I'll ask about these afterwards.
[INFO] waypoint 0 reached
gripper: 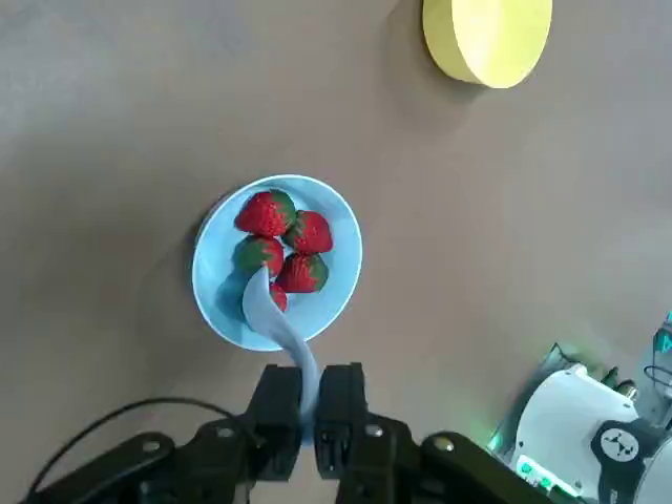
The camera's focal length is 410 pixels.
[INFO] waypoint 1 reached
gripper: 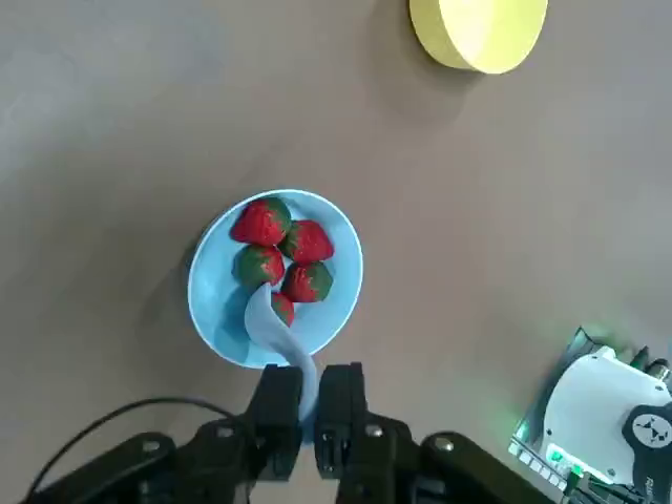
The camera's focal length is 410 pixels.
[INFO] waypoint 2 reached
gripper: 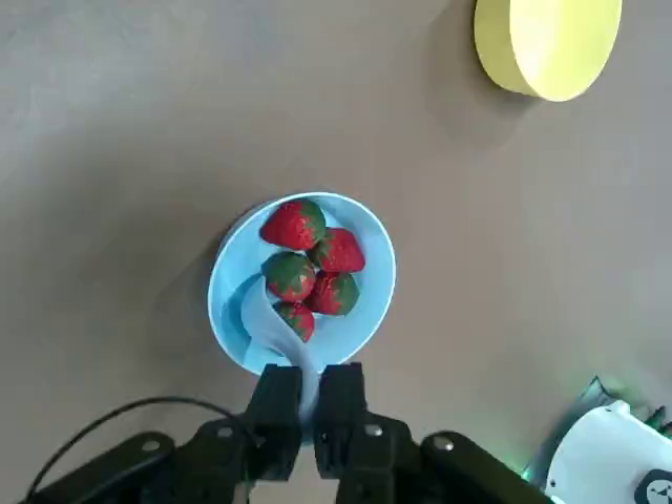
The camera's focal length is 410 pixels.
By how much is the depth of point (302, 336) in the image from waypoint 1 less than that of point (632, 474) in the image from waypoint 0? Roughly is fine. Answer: 16 centimeters.
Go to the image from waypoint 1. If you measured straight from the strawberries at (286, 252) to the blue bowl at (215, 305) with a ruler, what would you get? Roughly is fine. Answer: 6 centimeters.
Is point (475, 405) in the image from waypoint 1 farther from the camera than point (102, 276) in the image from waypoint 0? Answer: Yes.
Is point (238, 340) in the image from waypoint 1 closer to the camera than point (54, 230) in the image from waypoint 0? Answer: No.
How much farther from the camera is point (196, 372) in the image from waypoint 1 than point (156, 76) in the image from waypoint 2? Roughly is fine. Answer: 8 centimeters.
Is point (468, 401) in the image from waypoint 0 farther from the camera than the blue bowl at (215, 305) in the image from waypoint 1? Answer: Yes.
